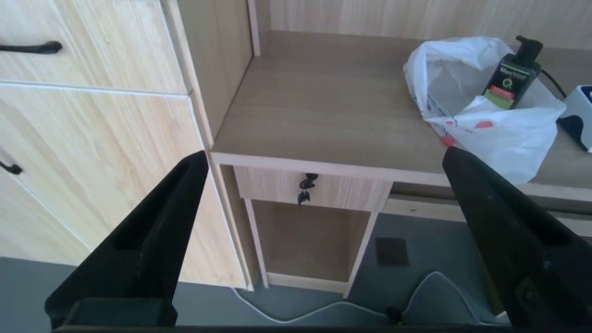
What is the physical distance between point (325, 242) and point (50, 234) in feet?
2.691

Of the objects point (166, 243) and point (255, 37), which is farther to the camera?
point (255, 37)

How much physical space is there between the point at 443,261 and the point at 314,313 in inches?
20.34

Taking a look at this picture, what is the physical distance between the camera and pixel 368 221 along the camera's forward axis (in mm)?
677

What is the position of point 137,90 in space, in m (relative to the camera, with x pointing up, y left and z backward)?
(0.124, 0.231, -0.438)

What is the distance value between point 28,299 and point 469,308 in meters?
1.512

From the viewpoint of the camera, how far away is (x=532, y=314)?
0.260 ft

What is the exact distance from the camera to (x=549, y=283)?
74mm

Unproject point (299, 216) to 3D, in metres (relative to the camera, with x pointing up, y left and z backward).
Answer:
(-0.153, -0.011, -1.105)

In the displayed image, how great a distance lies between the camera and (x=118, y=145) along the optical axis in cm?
53.3

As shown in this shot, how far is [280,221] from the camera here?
3.579ft

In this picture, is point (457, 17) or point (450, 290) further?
point (450, 290)

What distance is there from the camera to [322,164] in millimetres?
510

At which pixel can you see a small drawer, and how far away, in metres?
(314, 191), 0.580 metres

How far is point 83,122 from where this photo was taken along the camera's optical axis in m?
0.498

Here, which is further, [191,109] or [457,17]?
[457,17]

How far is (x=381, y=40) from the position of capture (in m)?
0.781

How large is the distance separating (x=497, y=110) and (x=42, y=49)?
637 mm
